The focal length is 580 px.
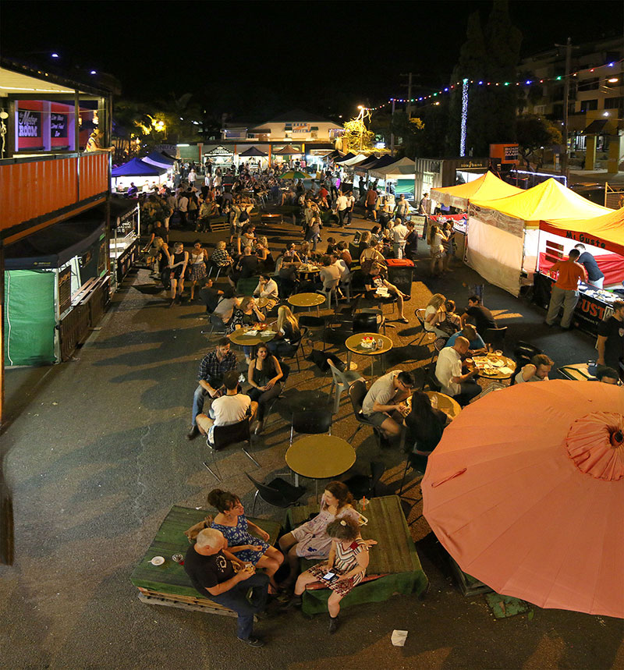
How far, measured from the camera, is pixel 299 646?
4184mm

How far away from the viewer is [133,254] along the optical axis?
16859 millimetres

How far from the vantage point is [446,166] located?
2364cm

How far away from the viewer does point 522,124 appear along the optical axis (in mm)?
39375

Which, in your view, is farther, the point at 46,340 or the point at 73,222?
the point at 73,222

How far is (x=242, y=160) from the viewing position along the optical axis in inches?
2048

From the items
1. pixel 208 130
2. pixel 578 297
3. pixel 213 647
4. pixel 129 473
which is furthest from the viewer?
pixel 208 130

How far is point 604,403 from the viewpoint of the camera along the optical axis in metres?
3.31

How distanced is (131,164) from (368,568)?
24919 millimetres

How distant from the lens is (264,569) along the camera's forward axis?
4.46 meters

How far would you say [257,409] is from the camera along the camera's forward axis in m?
7.08

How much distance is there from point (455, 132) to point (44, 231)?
108 feet

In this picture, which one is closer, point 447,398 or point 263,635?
point 263,635

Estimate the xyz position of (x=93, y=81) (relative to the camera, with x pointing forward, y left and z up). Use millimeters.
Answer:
(11648, 4361, 5052)

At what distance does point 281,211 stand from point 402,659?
76.5 ft

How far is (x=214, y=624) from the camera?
438 centimetres

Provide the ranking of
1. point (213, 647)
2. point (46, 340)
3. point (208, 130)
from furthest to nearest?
point (208, 130)
point (46, 340)
point (213, 647)

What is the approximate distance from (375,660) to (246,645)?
0.92m

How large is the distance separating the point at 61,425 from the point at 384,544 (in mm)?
4600

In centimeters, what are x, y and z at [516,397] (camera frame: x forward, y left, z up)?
(366, -128, -39)

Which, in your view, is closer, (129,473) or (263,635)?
(263,635)

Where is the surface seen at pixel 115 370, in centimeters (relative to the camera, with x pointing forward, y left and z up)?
(916, 308, -55)

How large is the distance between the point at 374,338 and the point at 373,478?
3.47 m
